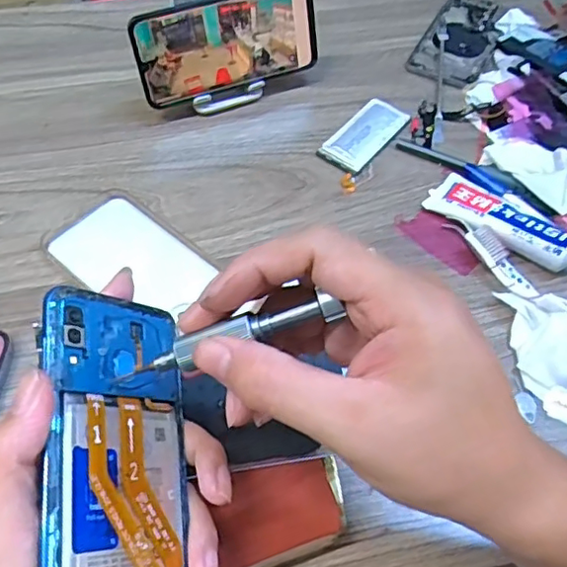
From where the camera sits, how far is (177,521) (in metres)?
0.271

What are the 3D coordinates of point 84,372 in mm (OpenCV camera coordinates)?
(-84, 38, 257)

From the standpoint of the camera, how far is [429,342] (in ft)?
0.690

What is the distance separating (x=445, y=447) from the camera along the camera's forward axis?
0.208 metres

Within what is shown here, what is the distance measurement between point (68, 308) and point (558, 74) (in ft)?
1.629

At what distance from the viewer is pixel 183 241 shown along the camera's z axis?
0.454m

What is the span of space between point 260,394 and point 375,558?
186mm

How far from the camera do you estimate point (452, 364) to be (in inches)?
8.32

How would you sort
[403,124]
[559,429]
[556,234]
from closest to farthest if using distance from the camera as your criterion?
[559,429], [556,234], [403,124]

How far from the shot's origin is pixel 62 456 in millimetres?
237

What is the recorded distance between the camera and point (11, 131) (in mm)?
523

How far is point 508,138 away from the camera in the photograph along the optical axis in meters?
0.518

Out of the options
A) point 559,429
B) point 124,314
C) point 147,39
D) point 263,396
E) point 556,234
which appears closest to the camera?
point 263,396

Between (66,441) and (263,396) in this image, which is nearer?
(263,396)

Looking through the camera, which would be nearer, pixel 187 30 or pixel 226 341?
pixel 226 341

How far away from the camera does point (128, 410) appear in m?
0.269

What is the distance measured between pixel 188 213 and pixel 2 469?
29.1 centimetres

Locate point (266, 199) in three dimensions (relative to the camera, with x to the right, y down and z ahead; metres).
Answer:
(-0.014, -0.068, 0.492)

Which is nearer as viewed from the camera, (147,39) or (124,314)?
(124,314)

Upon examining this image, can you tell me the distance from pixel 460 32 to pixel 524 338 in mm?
357

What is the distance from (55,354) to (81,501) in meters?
0.059

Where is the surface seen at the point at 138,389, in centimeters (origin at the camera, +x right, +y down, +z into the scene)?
(-6.6, 4.9, 27.8)

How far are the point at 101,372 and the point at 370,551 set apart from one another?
0.636ft
